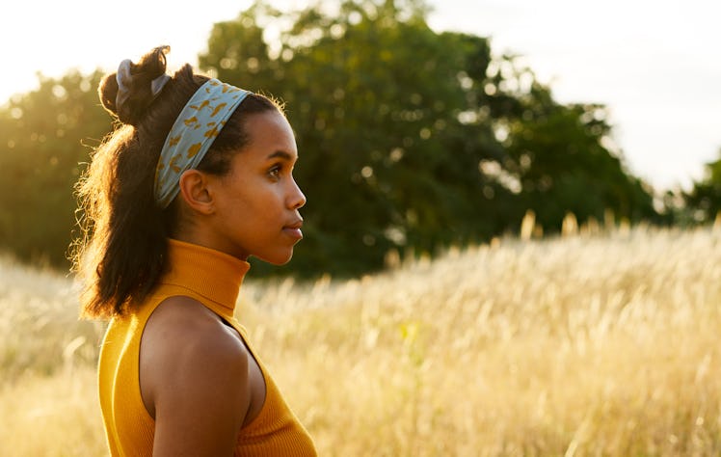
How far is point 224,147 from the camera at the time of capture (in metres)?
1.55

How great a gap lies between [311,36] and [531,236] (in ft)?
31.7

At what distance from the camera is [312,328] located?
28.3 ft

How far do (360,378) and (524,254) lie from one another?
6.23 meters

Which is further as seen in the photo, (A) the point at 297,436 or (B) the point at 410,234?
(B) the point at 410,234

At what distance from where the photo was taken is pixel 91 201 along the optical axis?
1860mm

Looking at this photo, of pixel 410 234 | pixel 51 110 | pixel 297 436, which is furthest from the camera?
pixel 410 234

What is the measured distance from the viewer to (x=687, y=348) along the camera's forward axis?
16.2ft

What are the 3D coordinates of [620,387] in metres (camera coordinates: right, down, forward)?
(1.51, 0.92, 4.40)

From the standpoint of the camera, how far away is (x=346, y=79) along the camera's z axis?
23.7 metres

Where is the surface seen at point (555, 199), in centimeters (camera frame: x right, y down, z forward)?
(669, -101, 2603)

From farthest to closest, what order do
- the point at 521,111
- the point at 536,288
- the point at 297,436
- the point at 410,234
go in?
the point at 521,111 > the point at 410,234 > the point at 536,288 > the point at 297,436

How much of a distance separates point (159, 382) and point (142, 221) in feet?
1.36

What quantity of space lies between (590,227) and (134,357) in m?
12.6

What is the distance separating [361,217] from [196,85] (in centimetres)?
2231

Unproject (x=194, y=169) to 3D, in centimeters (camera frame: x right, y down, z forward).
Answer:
(-33, -12, 153)

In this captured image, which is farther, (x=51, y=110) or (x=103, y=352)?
(x=51, y=110)

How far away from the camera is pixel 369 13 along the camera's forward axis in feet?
85.3

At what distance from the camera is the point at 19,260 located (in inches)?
821

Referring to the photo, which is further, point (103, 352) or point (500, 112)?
point (500, 112)

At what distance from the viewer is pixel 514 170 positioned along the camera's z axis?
97.0 feet

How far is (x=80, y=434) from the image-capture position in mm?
4523

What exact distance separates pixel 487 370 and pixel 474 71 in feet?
96.6
